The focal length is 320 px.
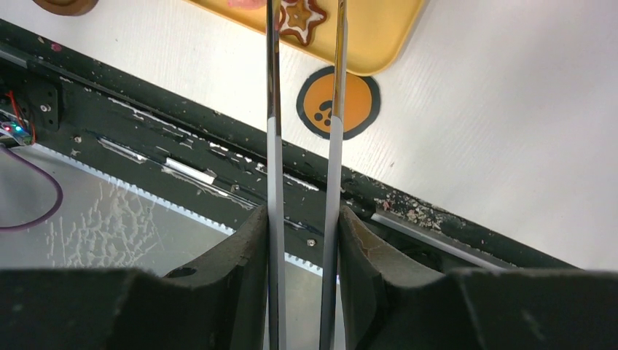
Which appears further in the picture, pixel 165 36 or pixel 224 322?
pixel 165 36

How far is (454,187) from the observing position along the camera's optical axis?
0.358m

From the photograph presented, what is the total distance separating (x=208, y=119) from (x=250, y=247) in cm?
34.0

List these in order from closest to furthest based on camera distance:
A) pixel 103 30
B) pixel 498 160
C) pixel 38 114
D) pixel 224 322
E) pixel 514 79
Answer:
pixel 224 322 < pixel 514 79 < pixel 498 160 < pixel 103 30 < pixel 38 114

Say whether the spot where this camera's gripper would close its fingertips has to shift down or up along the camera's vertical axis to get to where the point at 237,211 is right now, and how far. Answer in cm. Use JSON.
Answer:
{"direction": "down", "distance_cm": 3.2}

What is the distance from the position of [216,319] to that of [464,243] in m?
0.413

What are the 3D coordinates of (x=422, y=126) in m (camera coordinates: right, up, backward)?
(0.124, 0.053, -0.338)

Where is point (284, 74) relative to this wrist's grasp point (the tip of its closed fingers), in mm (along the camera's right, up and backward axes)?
(-23, 128, -195)

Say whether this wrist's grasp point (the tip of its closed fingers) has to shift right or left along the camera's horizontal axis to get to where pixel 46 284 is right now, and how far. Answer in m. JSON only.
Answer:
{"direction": "left", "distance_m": 0.026}

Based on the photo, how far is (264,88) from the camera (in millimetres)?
355

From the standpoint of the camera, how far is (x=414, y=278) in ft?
0.218

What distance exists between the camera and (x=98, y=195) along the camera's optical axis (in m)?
0.471

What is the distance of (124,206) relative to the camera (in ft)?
1.540

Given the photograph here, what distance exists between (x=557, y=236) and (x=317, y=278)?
29.8cm

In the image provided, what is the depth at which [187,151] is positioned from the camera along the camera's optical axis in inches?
16.12

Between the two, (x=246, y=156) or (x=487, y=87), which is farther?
(x=246, y=156)

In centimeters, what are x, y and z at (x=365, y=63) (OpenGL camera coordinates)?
(5.9, 11.5, -31.9)

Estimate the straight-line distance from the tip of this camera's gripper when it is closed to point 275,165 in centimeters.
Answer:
3.0

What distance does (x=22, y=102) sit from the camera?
0.419m

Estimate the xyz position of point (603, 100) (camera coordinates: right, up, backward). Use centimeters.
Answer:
(27.7, 7.1, -29.3)

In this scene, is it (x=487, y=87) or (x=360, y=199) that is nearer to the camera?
(x=487, y=87)

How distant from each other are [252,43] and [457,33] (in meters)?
0.205

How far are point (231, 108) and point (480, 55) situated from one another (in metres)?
0.269

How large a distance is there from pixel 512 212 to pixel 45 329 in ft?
1.370

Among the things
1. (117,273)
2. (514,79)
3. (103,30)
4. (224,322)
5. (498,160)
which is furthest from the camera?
(103,30)

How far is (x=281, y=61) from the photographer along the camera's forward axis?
13.37 inches

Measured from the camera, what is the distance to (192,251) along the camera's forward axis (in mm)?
481
